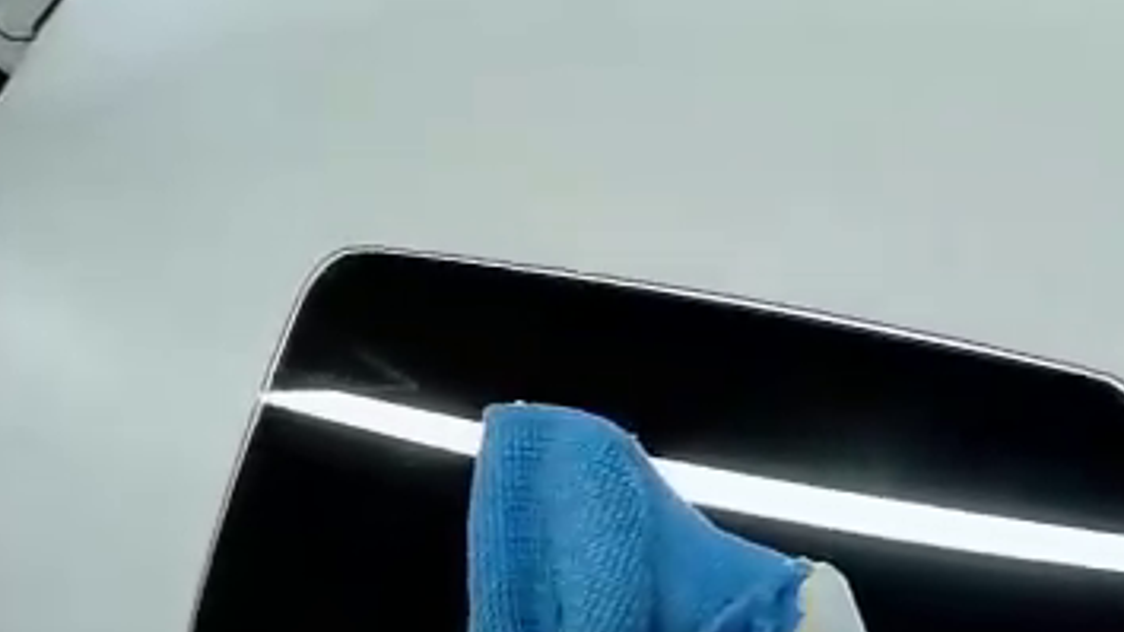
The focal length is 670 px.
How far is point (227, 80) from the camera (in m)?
0.261
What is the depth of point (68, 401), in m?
0.221
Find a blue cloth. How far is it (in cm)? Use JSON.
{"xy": [608, 582], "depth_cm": 10.8}
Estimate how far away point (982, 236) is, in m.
0.140
